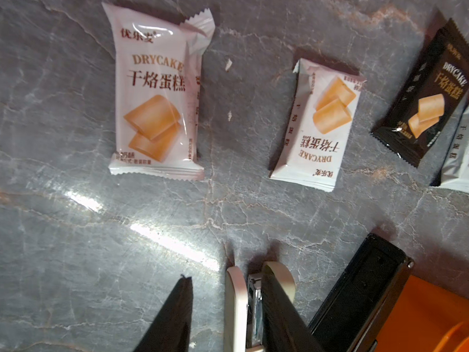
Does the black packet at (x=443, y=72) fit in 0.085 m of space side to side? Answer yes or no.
Yes
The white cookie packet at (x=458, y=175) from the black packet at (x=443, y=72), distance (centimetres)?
9.2 cm
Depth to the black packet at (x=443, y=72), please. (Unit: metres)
0.150 m
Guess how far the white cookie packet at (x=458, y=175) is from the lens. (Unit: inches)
7.3 in
